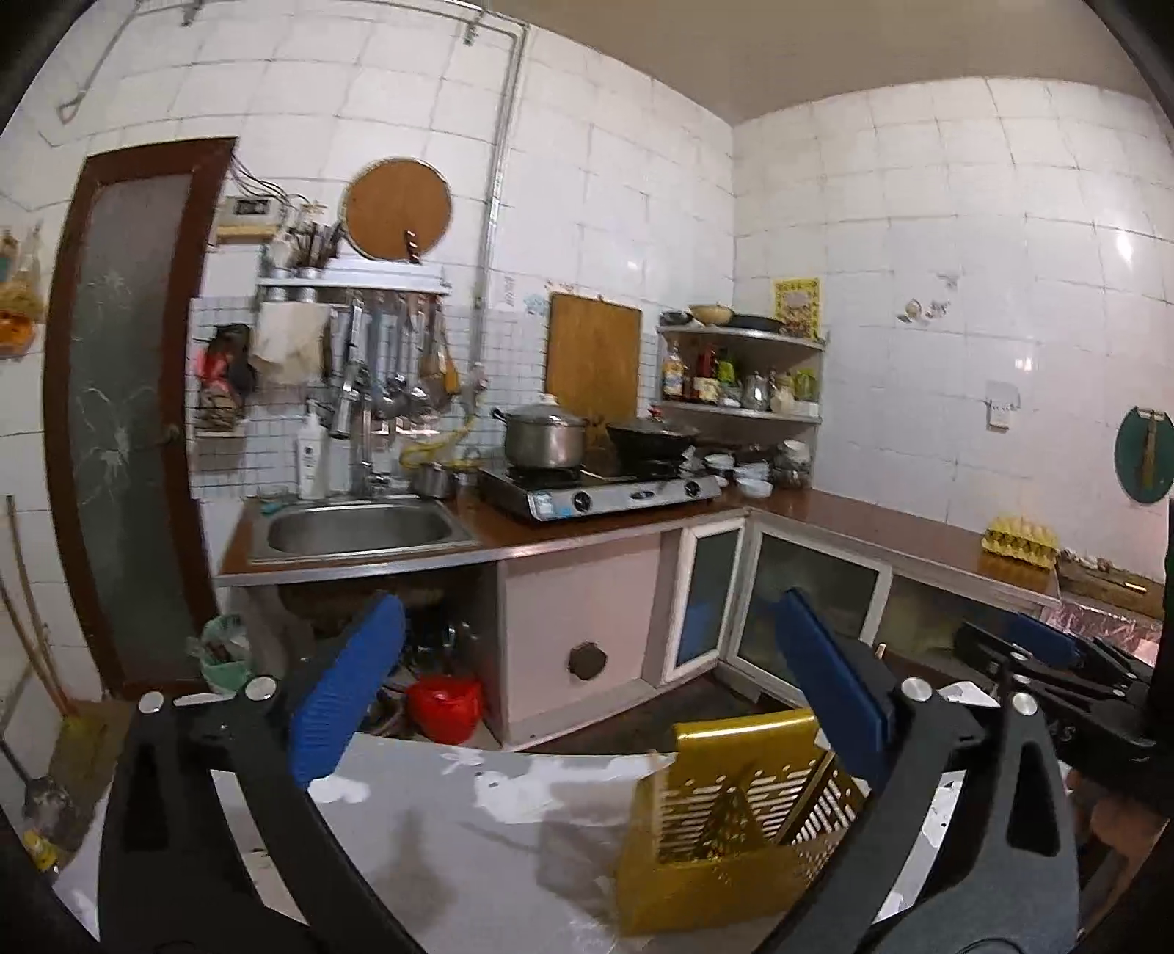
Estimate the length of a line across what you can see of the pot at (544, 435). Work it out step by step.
Physical span ≈ 22.0 cm
Edges: (505, 431), (585, 431)
Span in pixels = 585 - 505 = 80 px
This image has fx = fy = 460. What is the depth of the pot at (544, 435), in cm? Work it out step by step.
Distance = focal length × physical span / span in pixels = 460 × 22.0 / 80 = 126.5 cm
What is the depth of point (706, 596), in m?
1.47
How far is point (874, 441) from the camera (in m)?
1.60
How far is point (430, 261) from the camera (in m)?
1.29
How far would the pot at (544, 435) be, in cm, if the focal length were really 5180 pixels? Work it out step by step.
Distance = focal length × physical span / span in pixels = 5180 × 22.0 / 80 = 1424.5 cm
